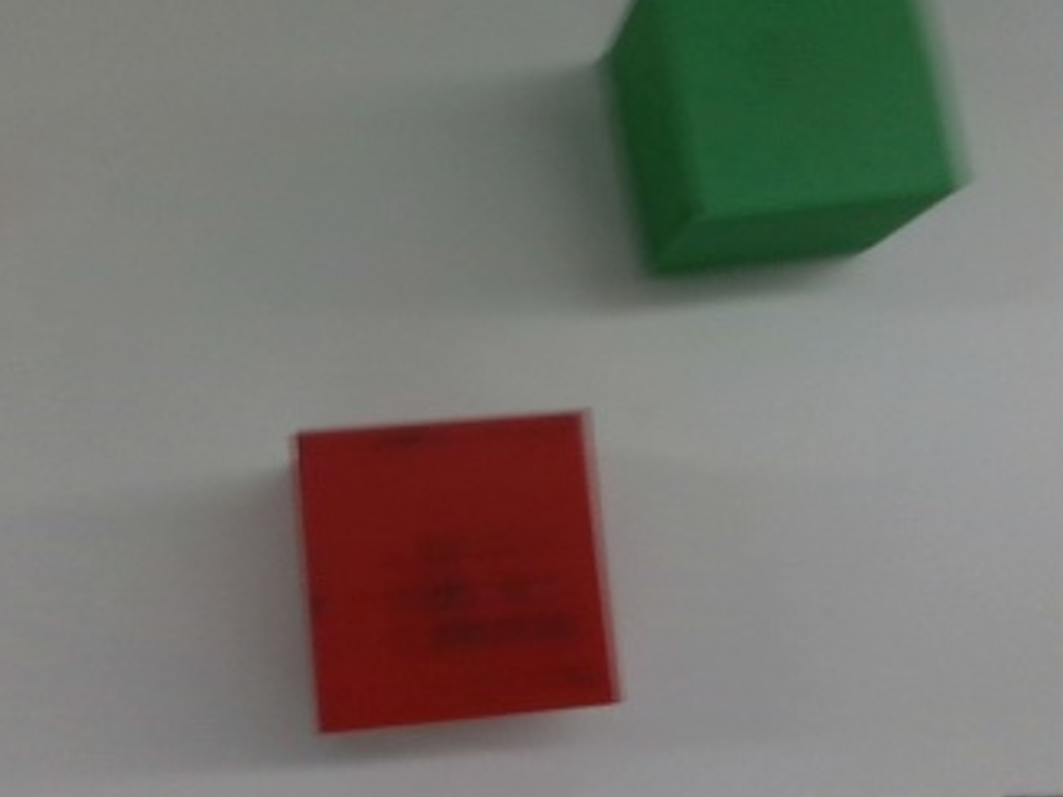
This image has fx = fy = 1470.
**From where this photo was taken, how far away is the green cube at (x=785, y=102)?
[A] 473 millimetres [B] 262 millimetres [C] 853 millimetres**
[B]

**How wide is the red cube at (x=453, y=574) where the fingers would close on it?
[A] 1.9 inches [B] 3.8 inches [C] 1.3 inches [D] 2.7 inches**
[A]

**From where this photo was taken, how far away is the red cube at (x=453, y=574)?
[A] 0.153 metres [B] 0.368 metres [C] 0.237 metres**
[C]

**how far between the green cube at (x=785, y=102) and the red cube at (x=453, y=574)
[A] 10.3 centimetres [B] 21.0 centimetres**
[A]

